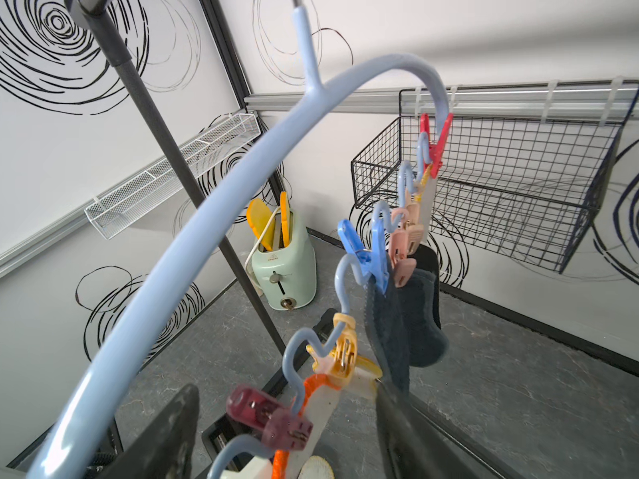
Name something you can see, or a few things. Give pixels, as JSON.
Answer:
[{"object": "smooth pale-blue arc hanger", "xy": [177, 249]}]

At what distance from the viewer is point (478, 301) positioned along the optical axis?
0.634 meters

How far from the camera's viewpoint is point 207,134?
2.250ft

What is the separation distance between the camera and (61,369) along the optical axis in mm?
590

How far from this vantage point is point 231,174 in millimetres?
69

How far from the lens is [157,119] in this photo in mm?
246

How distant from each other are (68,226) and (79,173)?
10.9 centimetres

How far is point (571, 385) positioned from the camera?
48.9 cm

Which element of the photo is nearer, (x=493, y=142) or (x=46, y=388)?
(x=493, y=142)

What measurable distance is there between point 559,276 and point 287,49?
2.207ft

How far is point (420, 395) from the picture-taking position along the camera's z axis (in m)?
0.517

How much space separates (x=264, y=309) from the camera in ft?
1.480

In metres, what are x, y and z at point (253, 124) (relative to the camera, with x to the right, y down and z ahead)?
(-0.179, -0.286, 0.699)

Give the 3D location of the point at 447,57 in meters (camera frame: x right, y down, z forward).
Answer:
(0.186, -0.250, 0.419)

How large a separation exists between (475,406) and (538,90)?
0.454 metres

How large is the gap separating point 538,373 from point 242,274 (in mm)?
530

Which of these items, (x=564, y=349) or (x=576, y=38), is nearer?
(x=576, y=38)

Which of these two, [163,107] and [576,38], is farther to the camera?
[163,107]
